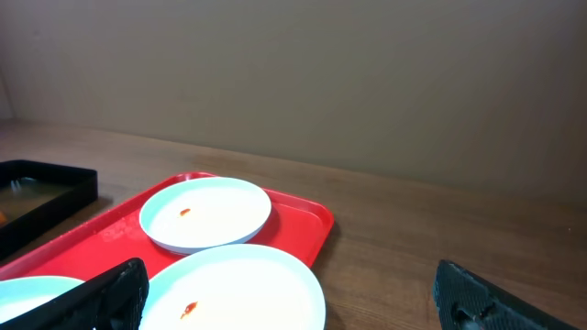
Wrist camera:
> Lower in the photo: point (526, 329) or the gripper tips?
point (526, 329)
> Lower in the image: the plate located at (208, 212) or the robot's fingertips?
the robot's fingertips
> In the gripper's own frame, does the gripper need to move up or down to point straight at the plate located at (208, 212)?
down
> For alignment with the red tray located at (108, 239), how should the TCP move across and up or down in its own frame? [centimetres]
left by 24.0 cm, then down by 18.0 cm
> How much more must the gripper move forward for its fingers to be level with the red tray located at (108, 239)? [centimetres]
23.7 cm
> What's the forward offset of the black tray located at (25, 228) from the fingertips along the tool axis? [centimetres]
22.4 cm
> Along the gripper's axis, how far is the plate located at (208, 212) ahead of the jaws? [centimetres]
30.5 cm
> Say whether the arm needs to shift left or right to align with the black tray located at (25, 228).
left
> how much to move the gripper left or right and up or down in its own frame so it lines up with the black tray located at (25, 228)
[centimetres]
left by 33.0 cm, then down by 15.3 cm
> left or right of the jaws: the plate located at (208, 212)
left
